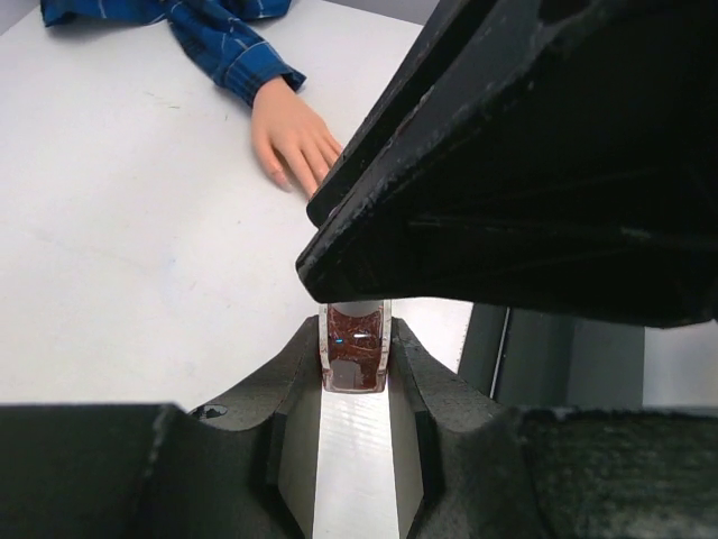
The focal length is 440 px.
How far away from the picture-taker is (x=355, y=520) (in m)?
0.34

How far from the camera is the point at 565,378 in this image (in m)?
0.40

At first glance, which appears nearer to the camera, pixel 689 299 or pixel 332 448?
pixel 689 299

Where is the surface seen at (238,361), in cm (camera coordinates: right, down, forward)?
(-11.2, 7.7, 39.9)

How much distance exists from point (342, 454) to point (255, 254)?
0.21 m

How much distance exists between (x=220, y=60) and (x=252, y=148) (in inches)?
5.33

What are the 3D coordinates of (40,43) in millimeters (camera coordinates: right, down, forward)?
(-433, -315, 588)

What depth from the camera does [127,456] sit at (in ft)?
0.10

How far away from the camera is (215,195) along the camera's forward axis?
0.48 metres

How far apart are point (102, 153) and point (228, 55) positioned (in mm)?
189

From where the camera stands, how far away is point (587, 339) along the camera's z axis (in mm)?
419

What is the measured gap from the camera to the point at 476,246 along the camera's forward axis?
0.09 meters

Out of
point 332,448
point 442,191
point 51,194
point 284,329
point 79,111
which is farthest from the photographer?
point 79,111

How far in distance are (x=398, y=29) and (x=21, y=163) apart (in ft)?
1.71

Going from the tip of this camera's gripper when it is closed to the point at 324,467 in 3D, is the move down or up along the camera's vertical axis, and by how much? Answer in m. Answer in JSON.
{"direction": "down", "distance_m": 0.140}

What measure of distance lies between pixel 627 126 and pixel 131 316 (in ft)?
1.44

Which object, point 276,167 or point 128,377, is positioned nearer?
point 128,377

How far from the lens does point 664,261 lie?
0.258 feet

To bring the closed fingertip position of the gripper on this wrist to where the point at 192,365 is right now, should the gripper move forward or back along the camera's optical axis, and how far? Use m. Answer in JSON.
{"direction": "forward", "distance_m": 0.245}

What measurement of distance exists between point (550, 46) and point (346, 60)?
0.63 m

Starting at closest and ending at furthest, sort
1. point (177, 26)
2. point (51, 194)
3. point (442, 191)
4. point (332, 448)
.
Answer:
1. point (442, 191)
2. point (332, 448)
3. point (51, 194)
4. point (177, 26)

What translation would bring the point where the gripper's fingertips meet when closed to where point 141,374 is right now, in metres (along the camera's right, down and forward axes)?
(-0.193, 0.070, 0.239)

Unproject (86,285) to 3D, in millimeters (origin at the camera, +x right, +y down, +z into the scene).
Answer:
(-268, 9, 425)

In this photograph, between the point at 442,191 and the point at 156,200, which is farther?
the point at 156,200

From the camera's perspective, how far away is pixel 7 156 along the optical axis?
49.4cm

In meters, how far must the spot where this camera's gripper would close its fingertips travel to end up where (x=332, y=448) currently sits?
0.25

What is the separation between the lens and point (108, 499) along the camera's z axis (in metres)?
0.03
